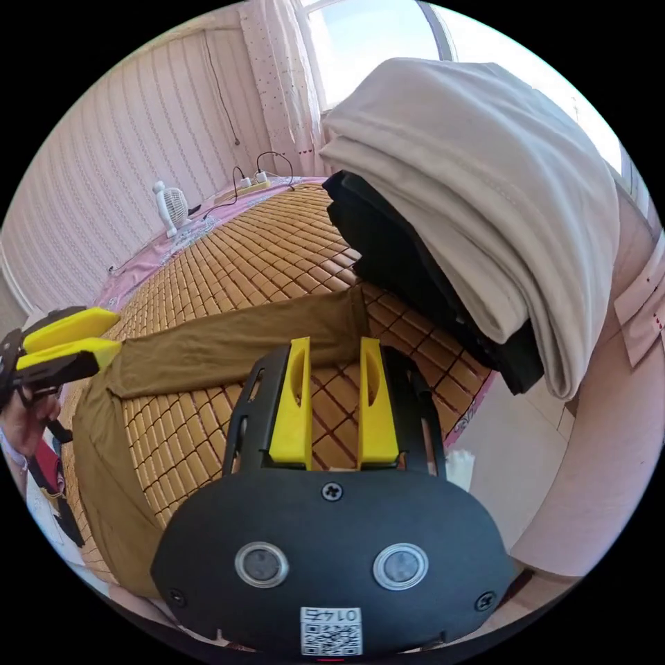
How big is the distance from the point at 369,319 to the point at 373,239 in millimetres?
90

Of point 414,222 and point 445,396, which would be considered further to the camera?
point 445,396

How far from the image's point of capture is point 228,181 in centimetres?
110.4

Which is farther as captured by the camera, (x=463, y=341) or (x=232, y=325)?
(x=232, y=325)

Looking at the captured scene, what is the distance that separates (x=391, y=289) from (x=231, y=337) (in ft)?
0.706

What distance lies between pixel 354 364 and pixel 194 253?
1.844ft

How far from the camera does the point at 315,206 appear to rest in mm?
441

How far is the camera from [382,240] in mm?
156

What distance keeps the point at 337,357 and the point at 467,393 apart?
0.443 ft

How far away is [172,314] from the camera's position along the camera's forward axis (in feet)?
0.988

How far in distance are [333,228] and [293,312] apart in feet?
0.737

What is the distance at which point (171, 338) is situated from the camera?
258 millimetres

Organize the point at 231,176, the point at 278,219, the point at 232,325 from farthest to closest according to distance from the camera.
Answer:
the point at 231,176, the point at 278,219, the point at 232,325

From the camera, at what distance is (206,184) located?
1003 mm

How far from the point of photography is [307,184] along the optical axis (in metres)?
0.577

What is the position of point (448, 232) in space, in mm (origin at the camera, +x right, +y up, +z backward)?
(60, 56, -83)

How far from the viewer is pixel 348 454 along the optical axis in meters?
0.147

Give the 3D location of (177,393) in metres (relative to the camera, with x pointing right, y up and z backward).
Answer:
(-0.208, -0.071, -0.202)

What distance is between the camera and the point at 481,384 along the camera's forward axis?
0.159 metres

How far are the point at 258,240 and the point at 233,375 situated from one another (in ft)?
1.070

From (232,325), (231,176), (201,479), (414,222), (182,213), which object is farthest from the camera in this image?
(231,176)

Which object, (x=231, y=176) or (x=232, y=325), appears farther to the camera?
(x=231, y=176)

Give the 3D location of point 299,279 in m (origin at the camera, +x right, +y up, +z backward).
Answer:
(-0.052, 0.089, -0.279)
